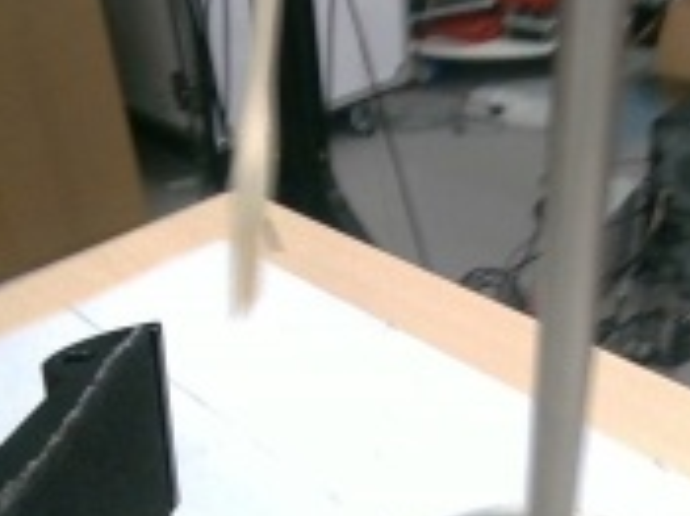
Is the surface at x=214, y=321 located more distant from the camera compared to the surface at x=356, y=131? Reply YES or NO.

NO

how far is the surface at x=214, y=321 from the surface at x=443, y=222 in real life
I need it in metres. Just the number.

1.6

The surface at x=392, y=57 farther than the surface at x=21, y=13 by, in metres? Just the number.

0.8

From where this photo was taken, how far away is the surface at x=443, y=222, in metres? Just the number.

2.1

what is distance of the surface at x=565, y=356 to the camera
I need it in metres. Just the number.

0.3

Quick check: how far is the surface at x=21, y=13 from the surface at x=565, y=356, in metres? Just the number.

1.8

